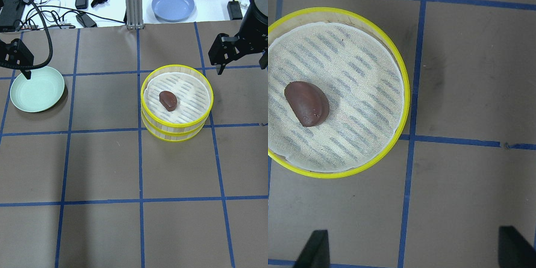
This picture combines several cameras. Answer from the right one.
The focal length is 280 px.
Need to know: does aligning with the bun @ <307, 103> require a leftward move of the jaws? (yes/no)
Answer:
yes
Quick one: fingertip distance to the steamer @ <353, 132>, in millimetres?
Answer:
260 mm from the fingertips.
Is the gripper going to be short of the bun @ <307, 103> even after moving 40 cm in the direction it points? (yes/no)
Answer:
no
